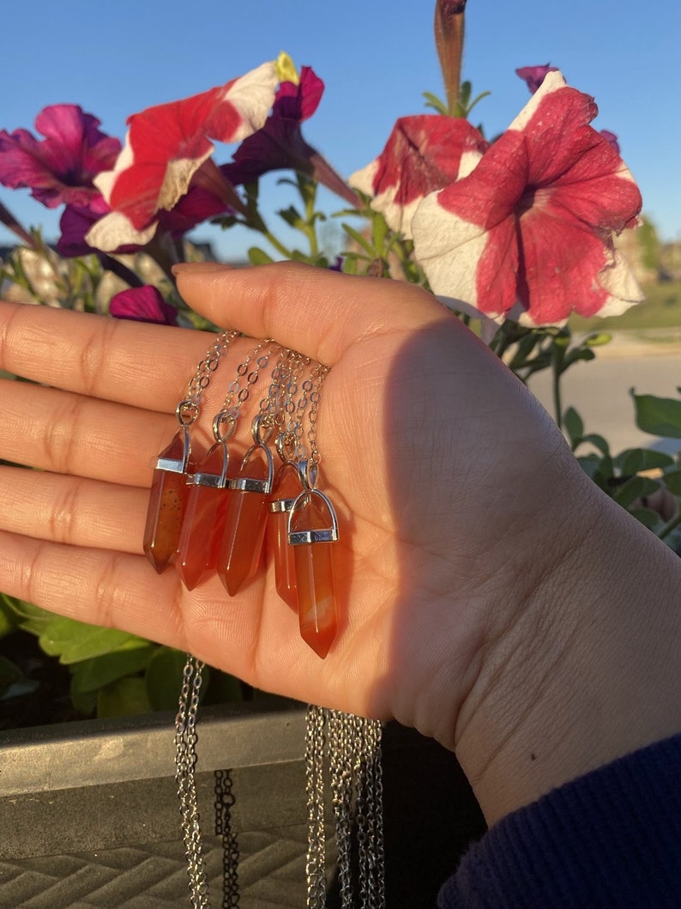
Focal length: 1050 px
What's the straight distance from point (98, 432) over to the crystal pendant at (314, 567)?
[A] 5.4 inches
[B] 3.2 inches
[C] 9.1 inches
B
Estimate depth: the crystal pendant at (314, 567).
[A] 3.4 inches
[B] 5.5 inches
[C] 14.8 inches
[D] 9.1 inches
D
How far off is point (111, 686) from whoever took this picture?
[A] 6.7 inches
[B] 10.7 inches
B
What depth would a depth sensor at the camera report for point (107, 612)?
[A] 15.1 inches
[B] 7.1 inches
[C] 10.4 inches
[D] 22.1 inches
C
Please compute the straight-line distance between point (85, 196) and point (111, 686).
[A] 1.1 inches
[B] 1.8 inches
[C] 5.1 inches
[D] 3.1 inches
C
